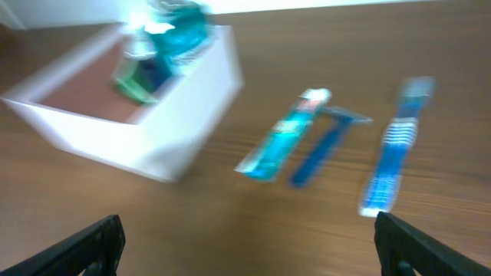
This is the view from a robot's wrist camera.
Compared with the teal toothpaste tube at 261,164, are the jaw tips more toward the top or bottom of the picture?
bottom

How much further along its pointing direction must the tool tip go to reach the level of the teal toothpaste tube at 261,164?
16.9 centimetres

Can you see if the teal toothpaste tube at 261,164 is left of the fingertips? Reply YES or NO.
NO

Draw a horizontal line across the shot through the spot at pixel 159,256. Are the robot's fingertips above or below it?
above

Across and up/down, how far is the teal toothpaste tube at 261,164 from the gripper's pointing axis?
right by 2.0 centimetres; down by 7.2 centimetres

